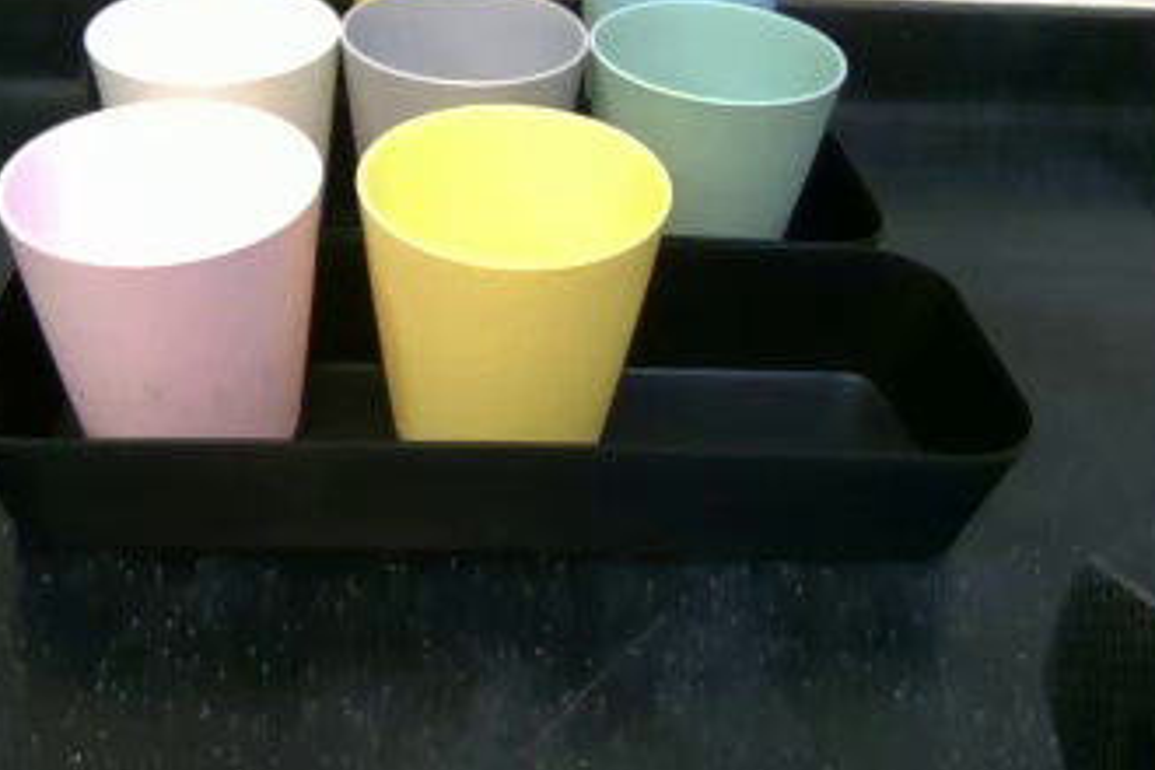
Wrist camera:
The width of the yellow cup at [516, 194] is 63 millimeters.
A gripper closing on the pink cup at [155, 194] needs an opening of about 64 millimeters.
